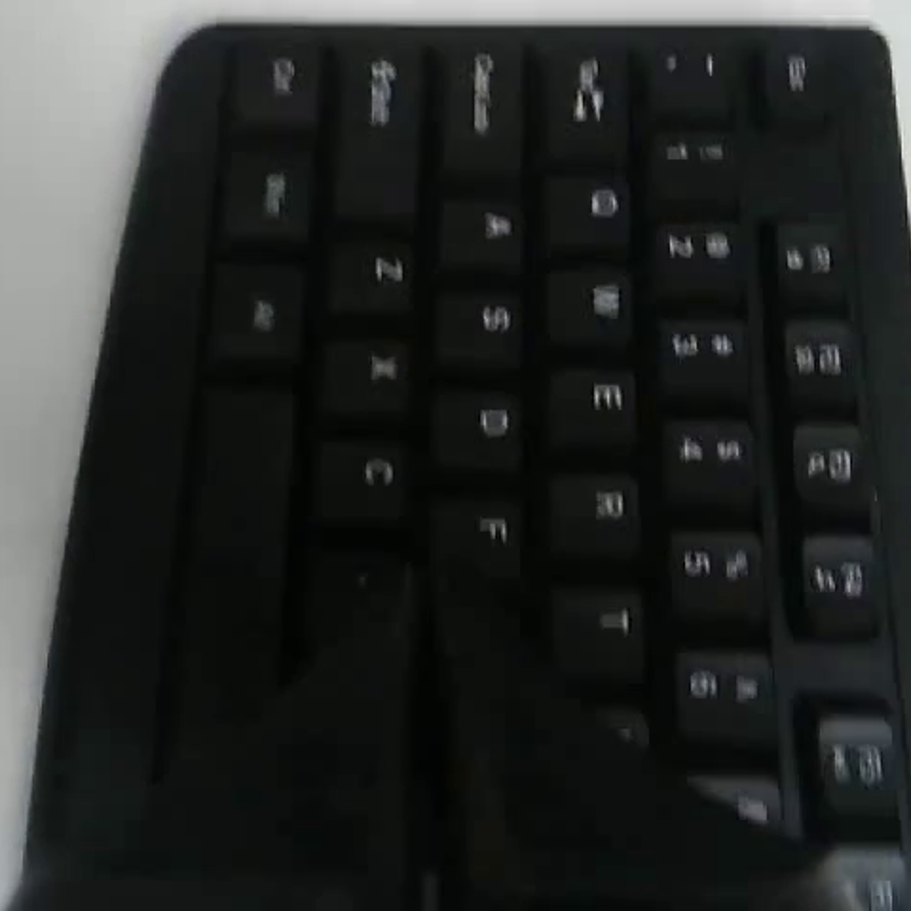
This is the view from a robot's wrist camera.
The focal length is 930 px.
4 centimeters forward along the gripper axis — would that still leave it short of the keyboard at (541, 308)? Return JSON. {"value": true}
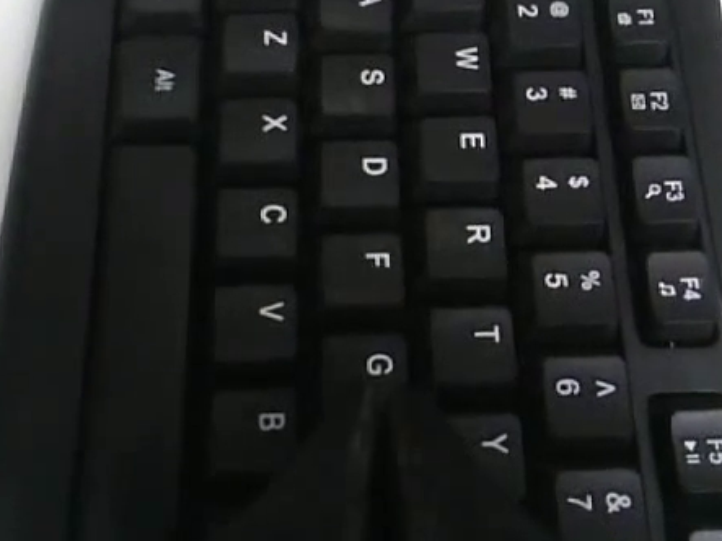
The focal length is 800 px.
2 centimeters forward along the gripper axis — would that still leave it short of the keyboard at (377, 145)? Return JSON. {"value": true}
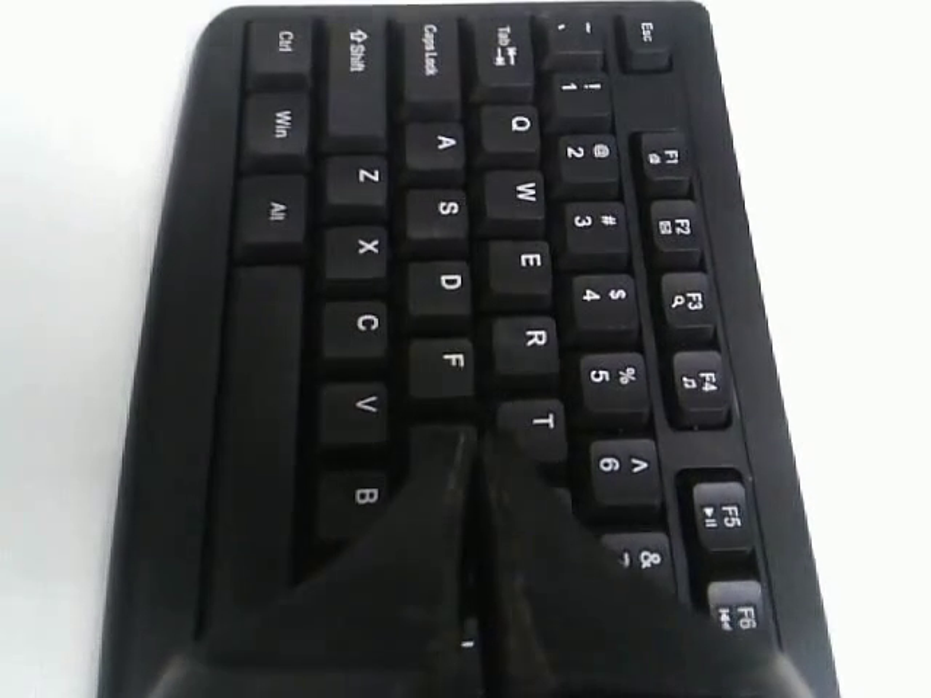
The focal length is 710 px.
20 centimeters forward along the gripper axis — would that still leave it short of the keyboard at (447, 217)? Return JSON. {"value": false}
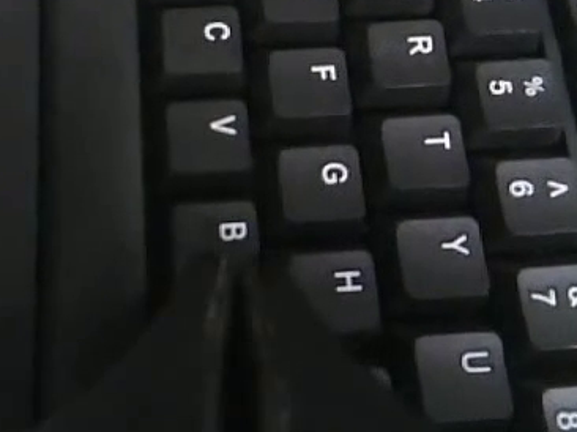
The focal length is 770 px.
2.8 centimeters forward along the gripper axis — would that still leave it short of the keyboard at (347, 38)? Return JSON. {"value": true}
